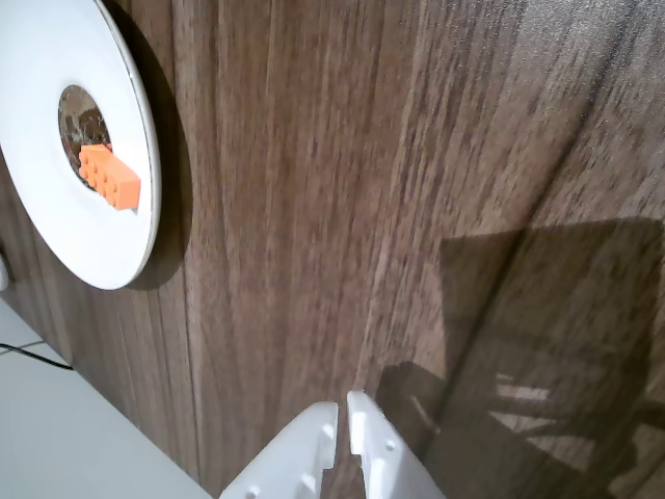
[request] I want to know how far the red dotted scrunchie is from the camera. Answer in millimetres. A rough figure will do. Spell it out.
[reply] not in the image
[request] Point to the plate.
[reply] (99, 243)
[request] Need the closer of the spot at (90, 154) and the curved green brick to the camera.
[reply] curved green brick not visible
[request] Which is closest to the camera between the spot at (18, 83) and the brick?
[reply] the brick
